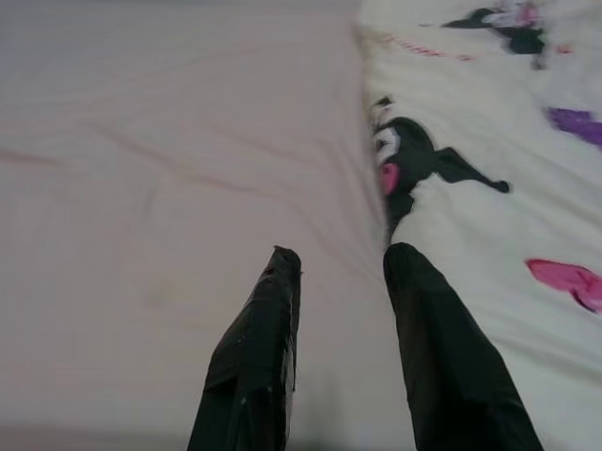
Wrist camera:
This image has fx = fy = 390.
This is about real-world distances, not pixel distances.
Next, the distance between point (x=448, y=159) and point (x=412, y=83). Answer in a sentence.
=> A string stretched from point (x=448, y=159) to point (x=412, y=83) would measure 5.7in.
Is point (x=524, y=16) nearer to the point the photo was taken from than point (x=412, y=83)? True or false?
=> false
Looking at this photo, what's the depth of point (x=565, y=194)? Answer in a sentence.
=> The distance from the camera to point (x=565, y=194) comes out to 14.5in.
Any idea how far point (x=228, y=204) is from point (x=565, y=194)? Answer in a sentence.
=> A straight line from point (x=228, y=204) to point (x=565, y=194) would be 13.7in long.
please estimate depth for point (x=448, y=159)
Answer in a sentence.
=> The camera depth at point (x=448, y=159) is 15.6in.
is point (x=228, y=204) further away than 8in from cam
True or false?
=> true
